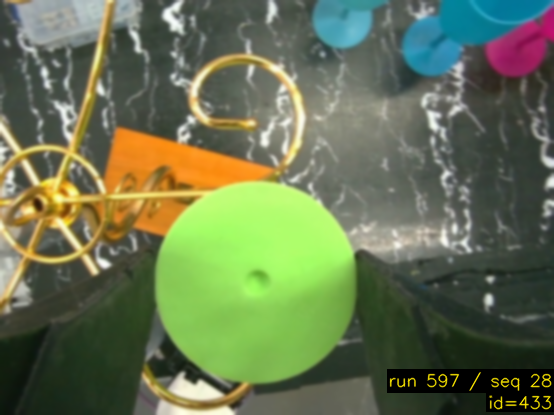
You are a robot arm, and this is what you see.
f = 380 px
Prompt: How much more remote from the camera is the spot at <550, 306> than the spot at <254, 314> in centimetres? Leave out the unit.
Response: 38.2

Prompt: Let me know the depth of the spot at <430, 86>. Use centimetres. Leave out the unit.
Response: 49.0

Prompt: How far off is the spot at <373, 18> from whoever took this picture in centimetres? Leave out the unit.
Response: 48.1

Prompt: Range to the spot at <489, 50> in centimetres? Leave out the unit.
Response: 48.7

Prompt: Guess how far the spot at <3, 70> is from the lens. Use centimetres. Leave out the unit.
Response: 47.1

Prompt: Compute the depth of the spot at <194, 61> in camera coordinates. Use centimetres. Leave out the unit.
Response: 47.8

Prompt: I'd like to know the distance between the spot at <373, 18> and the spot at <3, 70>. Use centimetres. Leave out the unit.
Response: 48.5

